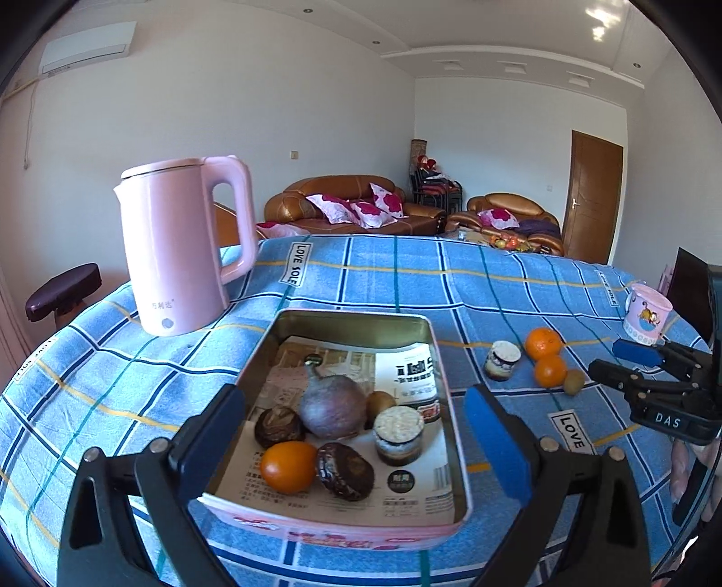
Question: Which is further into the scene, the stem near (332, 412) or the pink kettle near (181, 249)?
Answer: The pink kettle

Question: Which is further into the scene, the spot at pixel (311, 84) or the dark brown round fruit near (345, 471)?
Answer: The spot at pixel (311, 84)

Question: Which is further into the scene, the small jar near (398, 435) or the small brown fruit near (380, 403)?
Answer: The small brown fruit

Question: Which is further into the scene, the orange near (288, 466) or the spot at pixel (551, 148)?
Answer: The spot at pixel (551, 148)

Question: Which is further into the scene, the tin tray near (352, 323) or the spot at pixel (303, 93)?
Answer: The spot at pixel (303, 93)

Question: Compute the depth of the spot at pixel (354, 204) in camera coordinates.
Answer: About 255.9 centimetres

